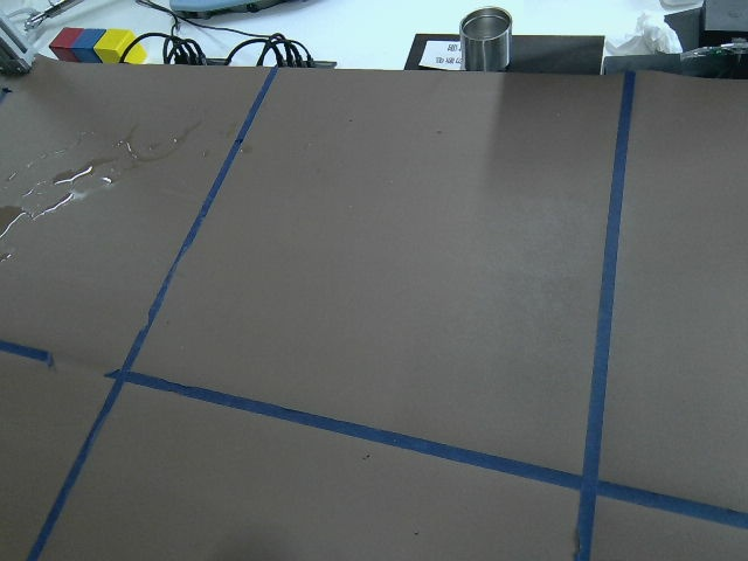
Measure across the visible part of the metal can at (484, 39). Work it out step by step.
Physical size ≈ 5.4 cm
Endpoints: (461, 39), (511, 39)
Apparent size = 511 - 461 = 50 px
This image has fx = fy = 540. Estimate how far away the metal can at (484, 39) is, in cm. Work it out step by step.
Depth = focal length · physical size / apparent size = 540 · 5.4 / 50 = 58.3 cm
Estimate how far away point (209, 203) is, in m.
0.569
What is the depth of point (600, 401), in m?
0.396
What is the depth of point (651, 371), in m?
0.399
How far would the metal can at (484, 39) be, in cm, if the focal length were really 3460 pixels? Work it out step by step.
Depth = focal length · physical size / apparent size = 3460 · 5.4 / 50 = 373.7 cm
